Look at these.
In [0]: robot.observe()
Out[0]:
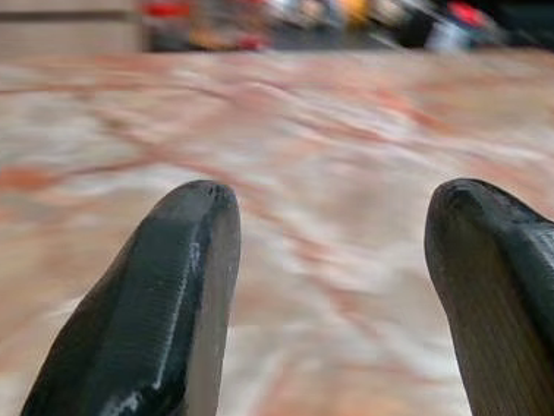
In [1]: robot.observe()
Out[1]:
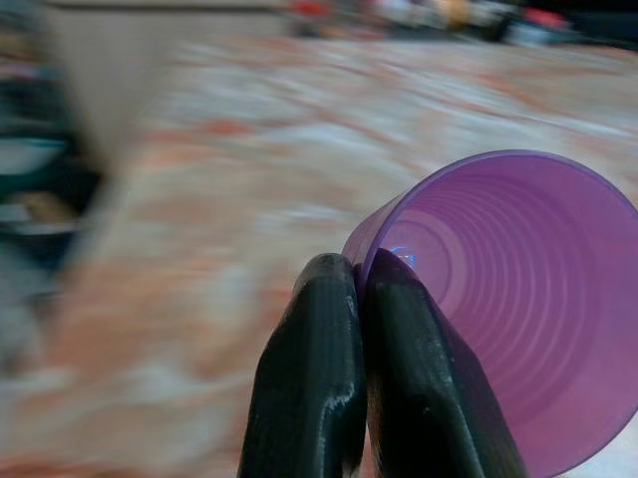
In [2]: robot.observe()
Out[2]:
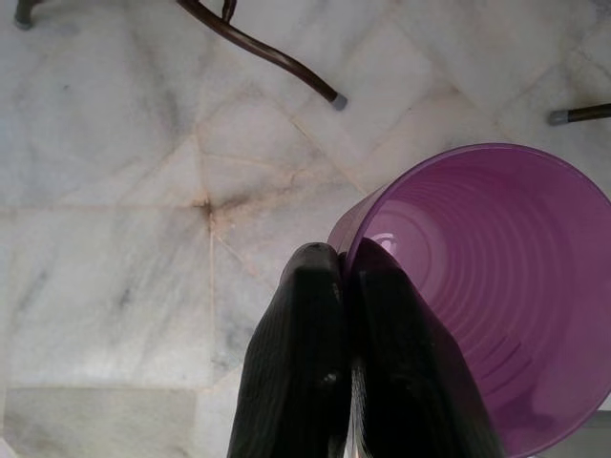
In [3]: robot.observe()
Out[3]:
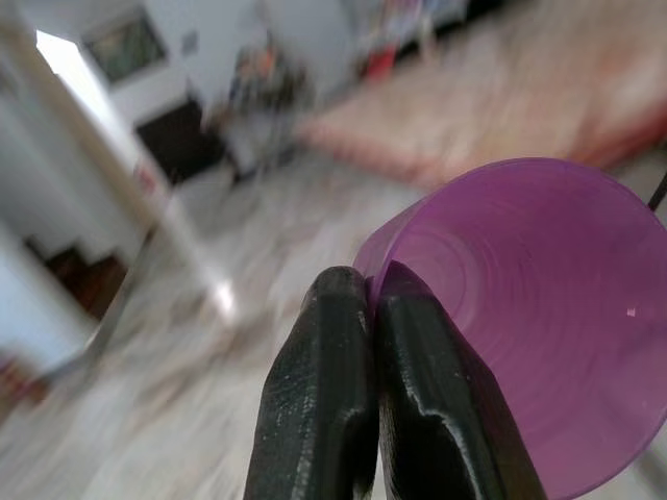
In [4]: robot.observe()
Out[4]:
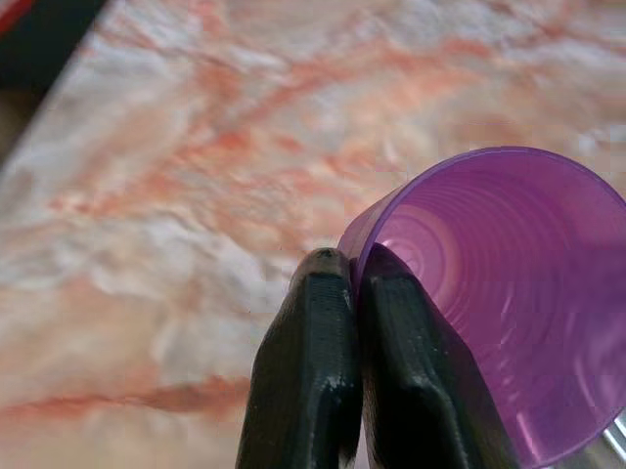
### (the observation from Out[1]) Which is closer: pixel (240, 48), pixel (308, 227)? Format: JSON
{"value": "pixel (308, 227)"}

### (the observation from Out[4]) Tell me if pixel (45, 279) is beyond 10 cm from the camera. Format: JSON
{"value": true}

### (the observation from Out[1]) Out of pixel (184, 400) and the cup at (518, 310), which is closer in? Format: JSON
{"value": "cup at (518, 310)"}

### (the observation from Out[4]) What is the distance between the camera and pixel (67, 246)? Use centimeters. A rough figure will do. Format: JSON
{"value_cm": 29}

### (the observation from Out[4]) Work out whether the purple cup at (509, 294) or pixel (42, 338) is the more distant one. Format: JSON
{"value": "pixel (42, 338)"}

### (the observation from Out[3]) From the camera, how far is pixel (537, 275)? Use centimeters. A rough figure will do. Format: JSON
{"value_cm": 13}

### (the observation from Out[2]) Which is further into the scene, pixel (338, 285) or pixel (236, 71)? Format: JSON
{"value": "pixel (236, 71)"}

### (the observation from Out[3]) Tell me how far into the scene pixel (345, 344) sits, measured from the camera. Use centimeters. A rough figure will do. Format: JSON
{"value_cm": 6}

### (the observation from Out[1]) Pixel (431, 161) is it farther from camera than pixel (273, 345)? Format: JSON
{"value": true}

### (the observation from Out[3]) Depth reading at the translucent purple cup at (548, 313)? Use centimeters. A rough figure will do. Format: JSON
{"value_cm": 13}

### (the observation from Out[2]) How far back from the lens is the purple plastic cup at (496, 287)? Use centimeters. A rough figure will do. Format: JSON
{"value_cm": 14}

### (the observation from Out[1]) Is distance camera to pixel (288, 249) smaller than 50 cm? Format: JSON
{"value": true}

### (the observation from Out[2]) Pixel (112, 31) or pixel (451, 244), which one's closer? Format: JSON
{"value": "pixel (451, 244)"}

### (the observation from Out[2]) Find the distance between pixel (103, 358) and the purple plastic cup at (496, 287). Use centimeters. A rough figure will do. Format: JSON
{"value_cm": 75}

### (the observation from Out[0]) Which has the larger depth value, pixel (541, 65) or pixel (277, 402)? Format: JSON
{"value": "pixel (541, 65)"}

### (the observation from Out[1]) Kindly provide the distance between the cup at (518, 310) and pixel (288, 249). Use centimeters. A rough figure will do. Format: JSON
{"value_cm": 19}

